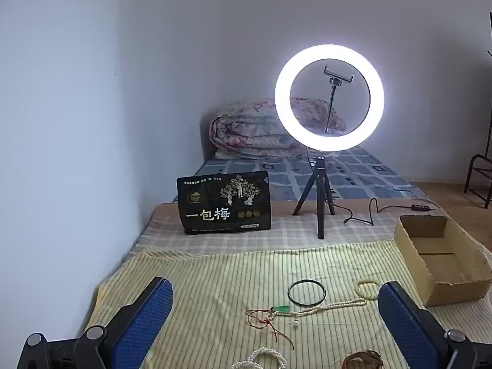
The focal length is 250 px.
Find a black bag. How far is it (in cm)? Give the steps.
Position in the image: (212, 202)
Opposite edges: (178, 206), (269, 199)
Span in pixels = √((269 − 178)² + (206 − 199)²) = 91 px
Real span ≈ 23.5 cm
Distance from the camera = focal length × real span ÷ span in pixels = 250 × 23.5 ÷ 91 = 64.6 cm
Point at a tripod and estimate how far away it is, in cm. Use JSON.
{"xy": [324, 195], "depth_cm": 62.9}
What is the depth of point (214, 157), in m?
1.384
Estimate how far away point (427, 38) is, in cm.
136.4
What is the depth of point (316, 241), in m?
0.599
